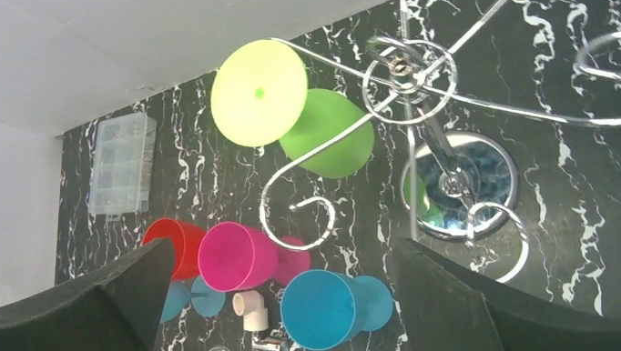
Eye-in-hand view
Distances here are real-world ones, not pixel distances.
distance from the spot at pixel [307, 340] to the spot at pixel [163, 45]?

55.6 centimeters.

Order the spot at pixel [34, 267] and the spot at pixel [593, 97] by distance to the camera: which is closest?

The spot at pixel [593, 97].

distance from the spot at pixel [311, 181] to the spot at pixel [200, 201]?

22.5 centimeters.

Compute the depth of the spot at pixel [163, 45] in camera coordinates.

69.1 centimeters.

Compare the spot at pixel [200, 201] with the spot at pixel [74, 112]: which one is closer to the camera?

The spot at pixel [200, 201].

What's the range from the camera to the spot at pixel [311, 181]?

62.5 centimeters.

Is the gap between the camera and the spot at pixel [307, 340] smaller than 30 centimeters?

No.

